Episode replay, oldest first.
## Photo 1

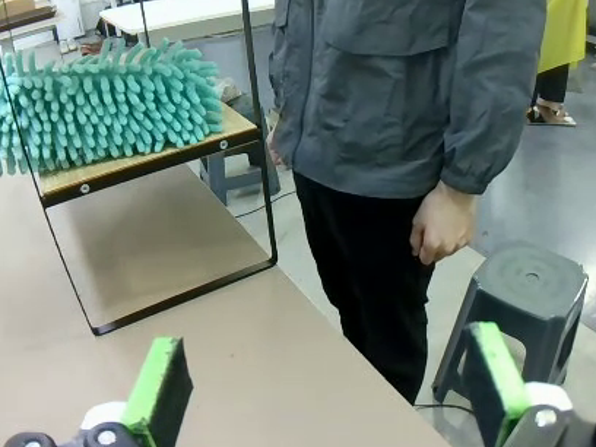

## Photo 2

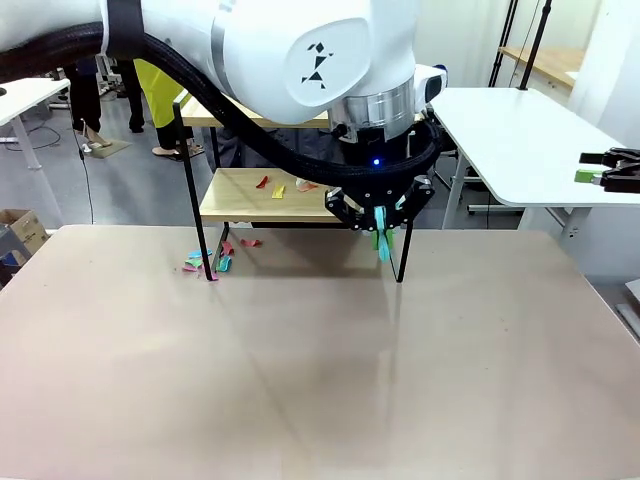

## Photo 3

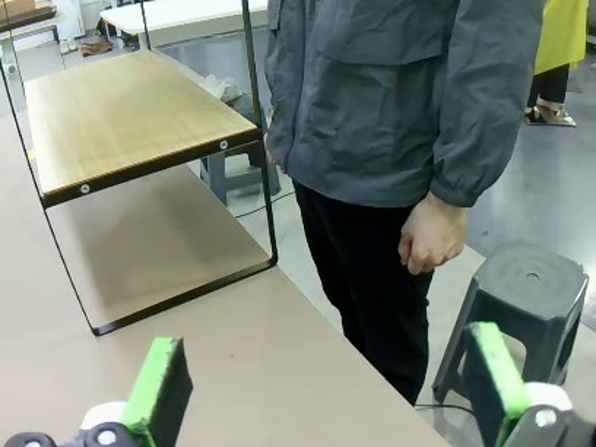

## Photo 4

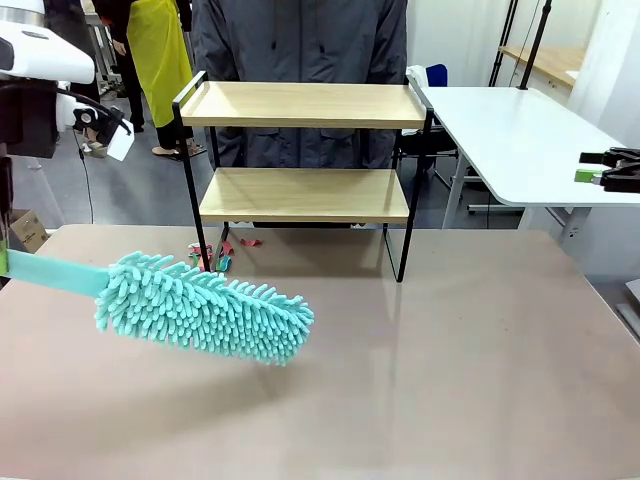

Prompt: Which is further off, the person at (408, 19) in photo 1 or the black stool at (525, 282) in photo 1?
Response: black stool

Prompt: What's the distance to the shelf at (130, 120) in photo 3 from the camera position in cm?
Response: 51.7

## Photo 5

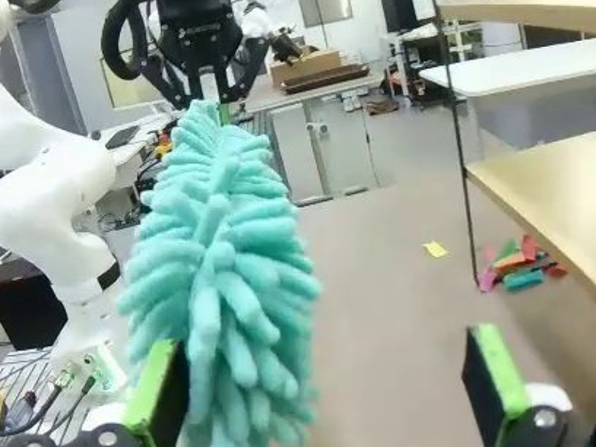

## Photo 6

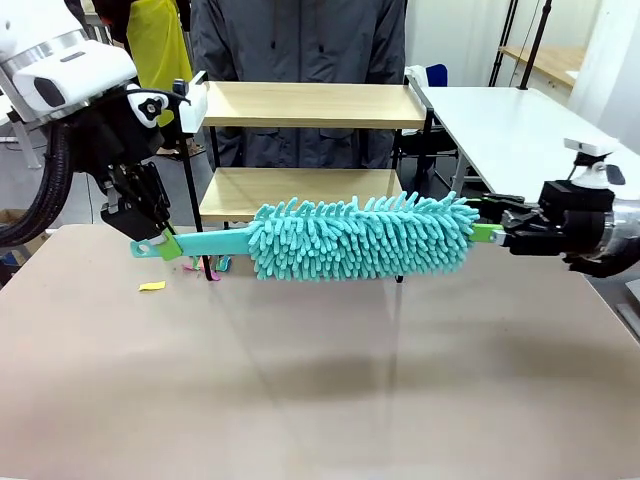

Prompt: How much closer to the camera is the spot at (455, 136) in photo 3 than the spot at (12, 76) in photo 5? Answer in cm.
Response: 398.8

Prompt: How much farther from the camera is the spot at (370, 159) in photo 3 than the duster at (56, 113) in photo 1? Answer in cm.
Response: 26.3

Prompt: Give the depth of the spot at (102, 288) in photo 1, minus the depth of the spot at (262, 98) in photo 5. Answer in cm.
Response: -167.3

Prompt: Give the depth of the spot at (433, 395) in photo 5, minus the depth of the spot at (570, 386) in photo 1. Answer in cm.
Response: -80.6

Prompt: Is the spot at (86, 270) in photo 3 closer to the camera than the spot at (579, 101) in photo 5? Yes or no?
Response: yes

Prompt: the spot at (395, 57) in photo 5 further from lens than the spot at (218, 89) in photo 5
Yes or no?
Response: yes

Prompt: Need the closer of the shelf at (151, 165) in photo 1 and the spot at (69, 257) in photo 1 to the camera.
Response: shelf at (151, 165) in photo 1

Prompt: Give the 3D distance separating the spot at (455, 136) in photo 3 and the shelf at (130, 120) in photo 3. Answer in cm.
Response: 35.5

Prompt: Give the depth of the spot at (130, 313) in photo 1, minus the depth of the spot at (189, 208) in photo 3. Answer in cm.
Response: -17.1

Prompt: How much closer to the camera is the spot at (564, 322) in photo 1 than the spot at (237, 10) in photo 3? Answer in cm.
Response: 79.1

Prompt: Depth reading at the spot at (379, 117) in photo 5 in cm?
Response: 505.4

